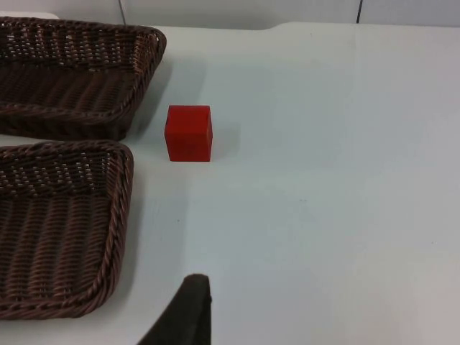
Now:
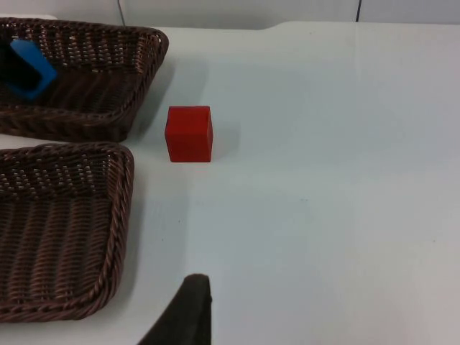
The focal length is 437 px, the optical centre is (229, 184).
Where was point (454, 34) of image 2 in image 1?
[452, 35]
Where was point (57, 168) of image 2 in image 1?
[57, 166]
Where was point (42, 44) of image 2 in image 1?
[38, 43]
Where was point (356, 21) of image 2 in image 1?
[357, 22]
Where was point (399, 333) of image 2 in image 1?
[396, 332]
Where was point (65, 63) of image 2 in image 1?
[61, 62]
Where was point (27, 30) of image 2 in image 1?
[23, 29]
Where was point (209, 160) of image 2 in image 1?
[208, 160]
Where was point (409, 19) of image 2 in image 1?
[407, 21]
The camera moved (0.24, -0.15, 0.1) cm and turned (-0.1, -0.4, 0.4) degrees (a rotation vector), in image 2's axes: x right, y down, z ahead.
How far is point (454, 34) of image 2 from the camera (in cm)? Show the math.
In image 1: (452, 35)
Lens distortion: small
Corrected for the turn = (452, 35) rotated by (0.1, 0.4, -0.4) degrees = (455, 32)
Parallax in y = 32 − 34 = -2 px, too small to triangulate
Depth by eye ≈ 67.1 cm
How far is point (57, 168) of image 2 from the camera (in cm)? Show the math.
In image 1: (57, 166)
Lens distortion: small
Corrected for the turn = (57, 166) rotated by (0.1, 0.4, -0.4) degrees = (60, 166)
Parallax in x = 60 − 57 = 3 px, too small to triangulate
Depth by eye ≈ 47.3 cm
